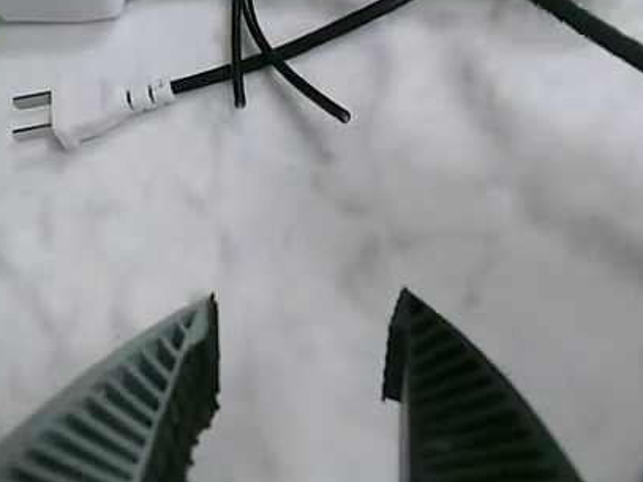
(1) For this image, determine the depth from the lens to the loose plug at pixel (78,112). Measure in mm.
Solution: 214 millimeters
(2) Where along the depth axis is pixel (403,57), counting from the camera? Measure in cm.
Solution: 21.2 centimeters
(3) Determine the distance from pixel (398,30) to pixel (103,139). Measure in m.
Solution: 0.099 meters
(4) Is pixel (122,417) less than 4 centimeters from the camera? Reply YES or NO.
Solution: NO
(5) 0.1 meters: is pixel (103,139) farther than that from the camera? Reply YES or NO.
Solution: YES
